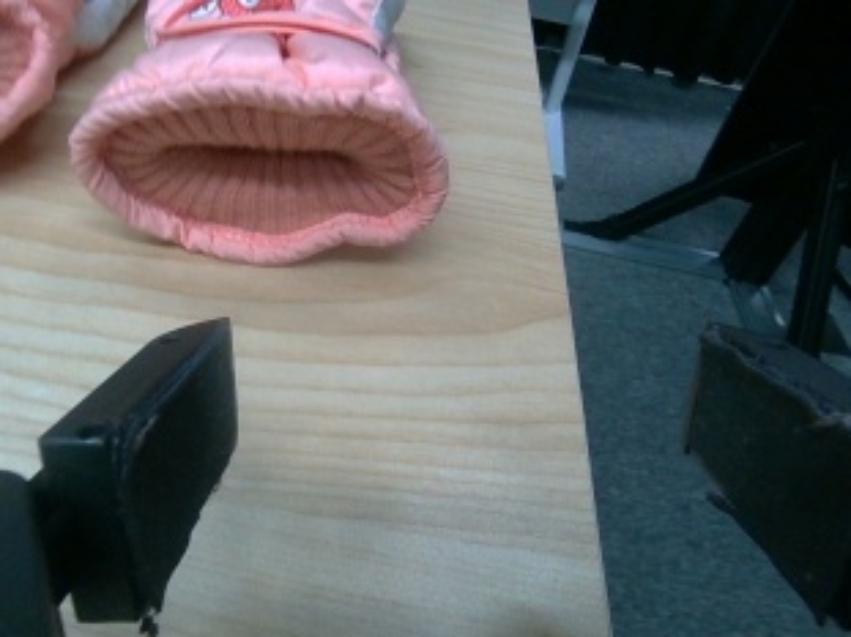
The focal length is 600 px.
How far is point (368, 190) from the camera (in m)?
0.17
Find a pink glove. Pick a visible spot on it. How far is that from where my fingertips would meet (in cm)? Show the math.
Where the fingertips would meet: at (448, 362), depth ~ 11.2 cm
Pink glove: at (255, 143), depth ~ 15.6 cm
Forward = object depth - fingertip depth = 15.6 - 11.2 = 4.4 cm
Right of the fingertips ~ -4.7 cm
Down from the fingertips ~ -5.5 cm
Total distance = sqrt(forward**2 + right**2 + down**2) = sqrt(4.4**2 + (-4.7)**2 + (-5.5)**2) = 8.5 cm
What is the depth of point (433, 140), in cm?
15.6
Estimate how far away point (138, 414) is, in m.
0.07
